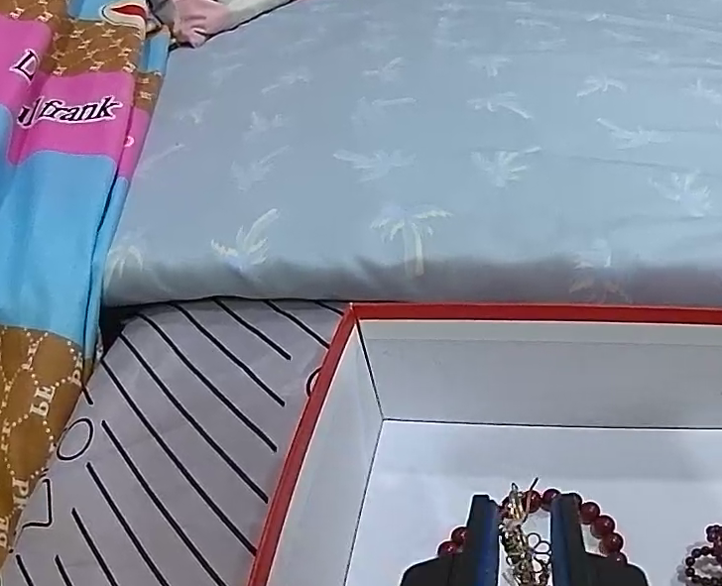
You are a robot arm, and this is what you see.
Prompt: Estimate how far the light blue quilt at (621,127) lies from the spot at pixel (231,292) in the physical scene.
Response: Straight line: 268 mm.

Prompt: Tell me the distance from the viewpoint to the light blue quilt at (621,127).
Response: 372 mm from the camera.

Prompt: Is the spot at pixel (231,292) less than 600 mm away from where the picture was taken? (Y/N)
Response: Y.

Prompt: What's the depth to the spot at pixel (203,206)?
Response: 363 mm from the camera.

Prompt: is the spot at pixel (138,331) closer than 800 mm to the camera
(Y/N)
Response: Y.

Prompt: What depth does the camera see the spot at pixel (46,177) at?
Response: Depth: 379 mm.

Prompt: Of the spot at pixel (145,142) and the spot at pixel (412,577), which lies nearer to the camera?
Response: That would be the spot at pixel (412,577).

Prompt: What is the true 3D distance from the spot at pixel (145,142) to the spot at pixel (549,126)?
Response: About 316 mm.

